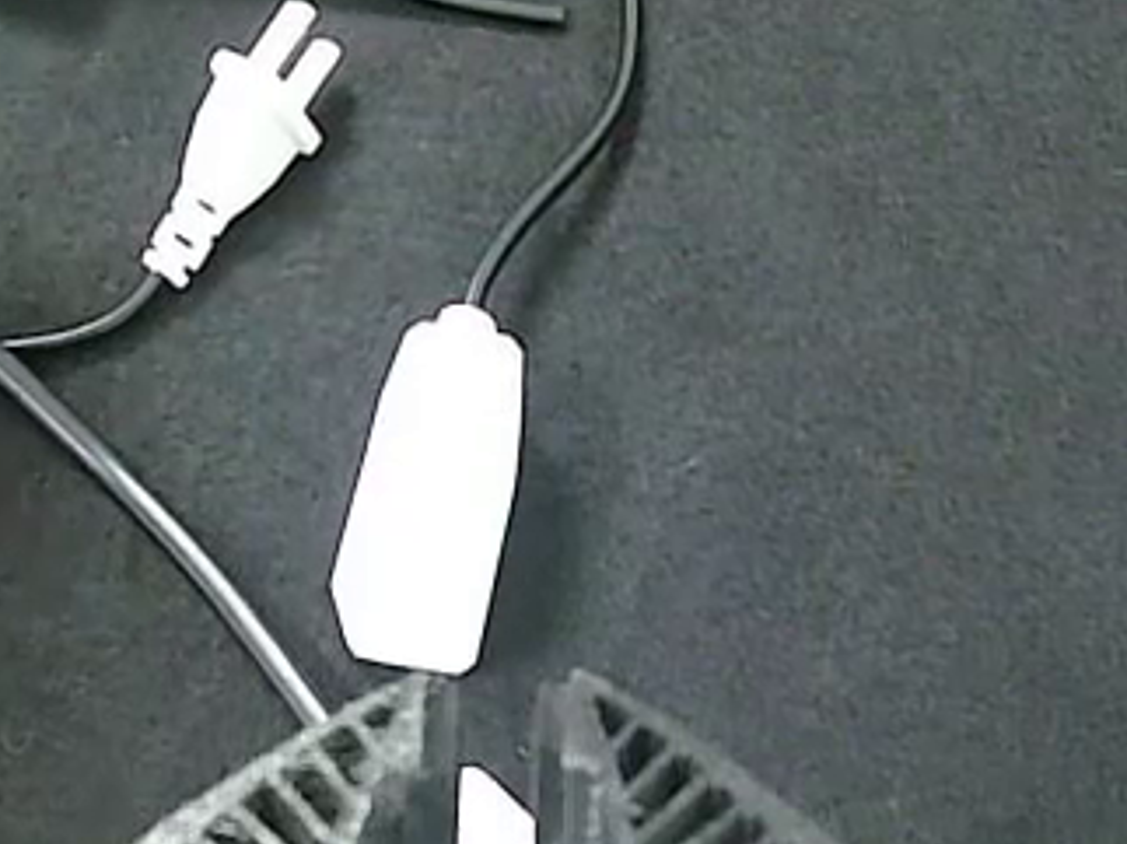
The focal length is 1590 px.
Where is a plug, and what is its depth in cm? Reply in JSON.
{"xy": [250, 131], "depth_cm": 27.3}
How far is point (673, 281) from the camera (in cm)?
27.3
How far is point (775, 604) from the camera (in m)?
0.253
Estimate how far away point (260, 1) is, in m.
0.294
